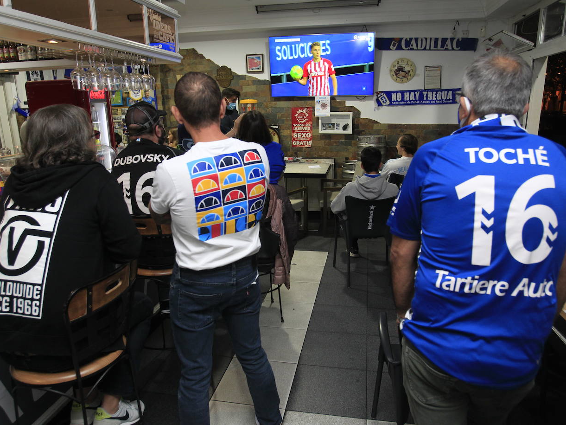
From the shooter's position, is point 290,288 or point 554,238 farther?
point 290,288

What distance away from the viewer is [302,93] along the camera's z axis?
17.7 ft

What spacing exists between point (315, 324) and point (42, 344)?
1765mm

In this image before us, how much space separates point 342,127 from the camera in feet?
17.7

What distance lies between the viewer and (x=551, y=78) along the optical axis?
457 centimetres

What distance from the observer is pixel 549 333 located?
3.28ft

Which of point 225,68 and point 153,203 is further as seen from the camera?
point 225,68

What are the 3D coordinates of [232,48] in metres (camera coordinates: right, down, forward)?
(-0.72, -2.31, 5.60)

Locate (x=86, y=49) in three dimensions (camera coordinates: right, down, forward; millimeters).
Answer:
(-1259, -1044, 2539)

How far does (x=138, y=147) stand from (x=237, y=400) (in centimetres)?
140

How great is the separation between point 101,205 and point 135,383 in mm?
803

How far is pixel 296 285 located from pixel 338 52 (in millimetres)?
3317

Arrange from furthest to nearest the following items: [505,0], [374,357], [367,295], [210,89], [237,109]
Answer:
1. [237,109]
2. [505,0]
3. [367,295]
4. [374,357]
5. [210,89]

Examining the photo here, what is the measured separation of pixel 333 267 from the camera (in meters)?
3.72

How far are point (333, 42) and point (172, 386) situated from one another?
15.0ft

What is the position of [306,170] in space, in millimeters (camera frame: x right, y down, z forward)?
(277, -492, 4640)

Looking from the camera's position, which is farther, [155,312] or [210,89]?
[155,312]

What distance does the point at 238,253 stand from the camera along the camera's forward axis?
57.0 inches

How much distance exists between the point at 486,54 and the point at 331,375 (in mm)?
1773

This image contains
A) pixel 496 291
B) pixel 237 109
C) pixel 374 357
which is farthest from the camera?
pixel 237 109

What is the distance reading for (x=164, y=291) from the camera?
2436 mm

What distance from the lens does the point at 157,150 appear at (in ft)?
6.84

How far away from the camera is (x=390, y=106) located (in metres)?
5.30
